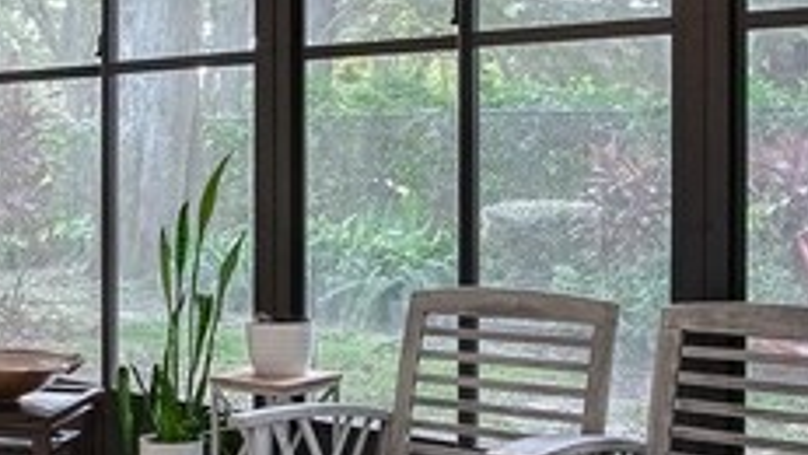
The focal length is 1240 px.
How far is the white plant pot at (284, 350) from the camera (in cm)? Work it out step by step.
Edge pixels: (247, 350), (313, 350)
True size ~ 16.9 cm
Size in pixels = 313 - 247 = 66 px
Distance from the camera = focal length * true size / size in pixels = 1240 * 16.9 / 66 = 317.5 cm
